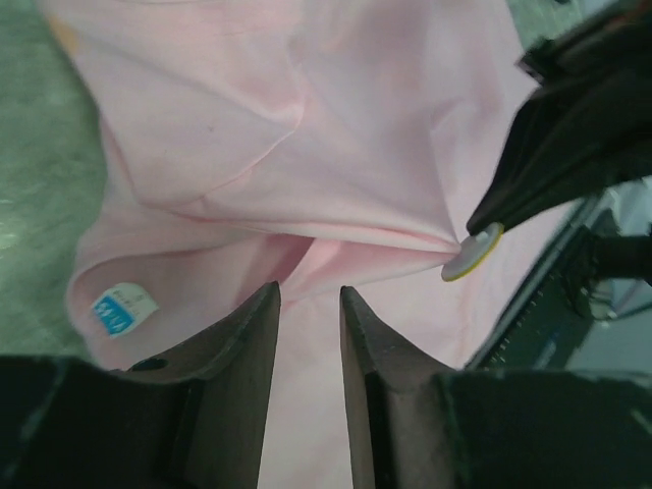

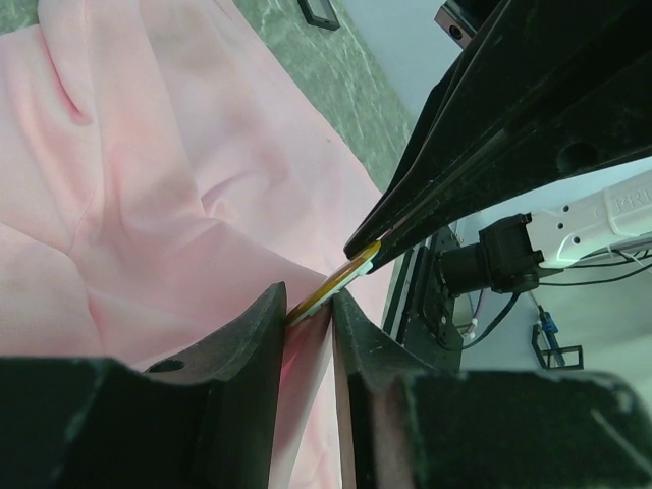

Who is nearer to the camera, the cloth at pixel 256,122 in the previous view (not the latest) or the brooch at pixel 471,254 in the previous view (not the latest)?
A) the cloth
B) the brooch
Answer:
B
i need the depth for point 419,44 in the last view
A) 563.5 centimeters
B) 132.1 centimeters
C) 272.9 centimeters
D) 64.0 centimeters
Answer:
D
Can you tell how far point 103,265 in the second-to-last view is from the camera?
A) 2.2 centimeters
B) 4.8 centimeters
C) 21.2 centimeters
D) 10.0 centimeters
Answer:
C
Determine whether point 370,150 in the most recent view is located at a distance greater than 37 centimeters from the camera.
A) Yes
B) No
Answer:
A
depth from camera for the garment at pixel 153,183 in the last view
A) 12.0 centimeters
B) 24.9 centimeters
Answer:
B
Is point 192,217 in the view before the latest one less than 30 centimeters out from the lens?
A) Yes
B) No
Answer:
A
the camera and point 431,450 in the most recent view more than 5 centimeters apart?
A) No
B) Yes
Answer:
A
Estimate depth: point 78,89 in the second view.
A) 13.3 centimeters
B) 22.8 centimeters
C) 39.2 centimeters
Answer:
B
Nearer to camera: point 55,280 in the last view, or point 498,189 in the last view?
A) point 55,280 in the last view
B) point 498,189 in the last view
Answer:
B
